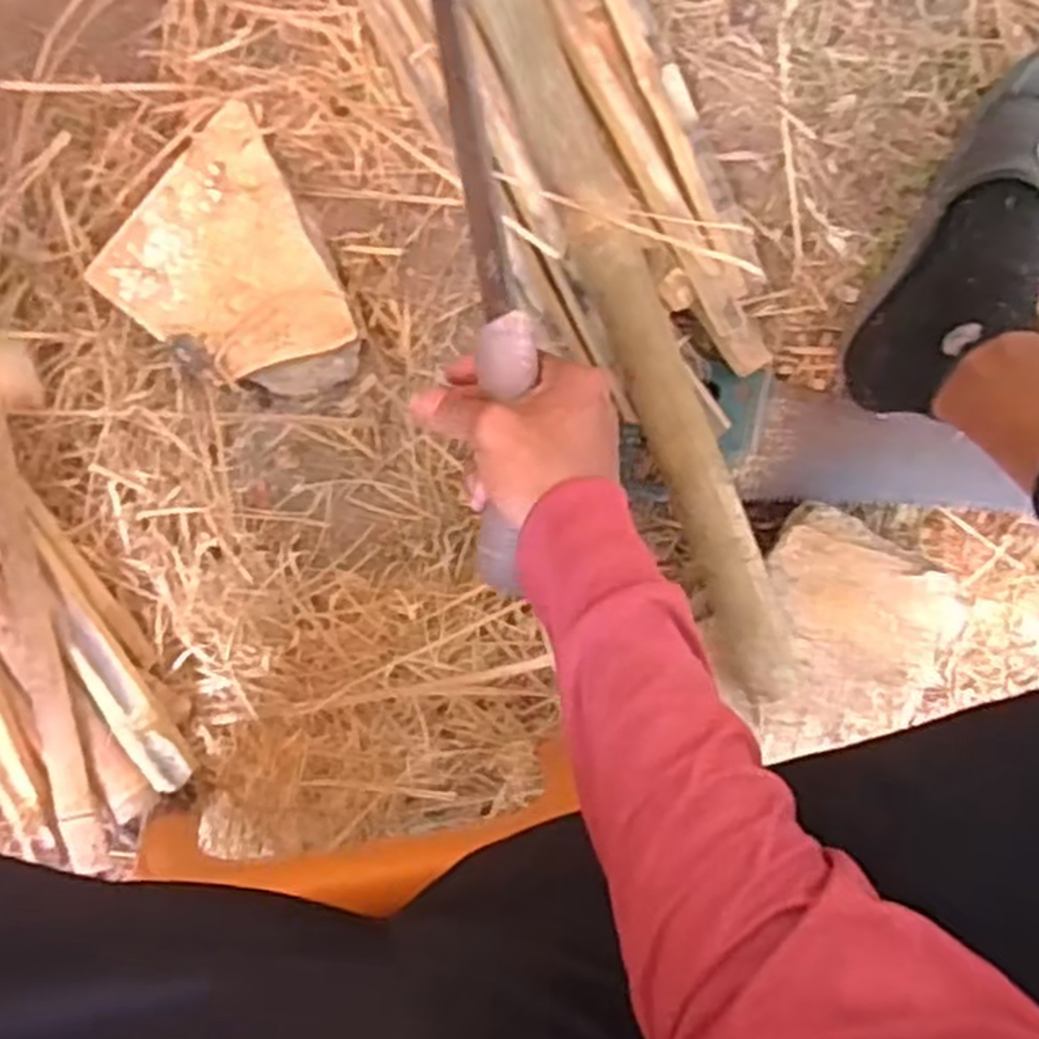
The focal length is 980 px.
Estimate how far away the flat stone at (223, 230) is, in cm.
64.8
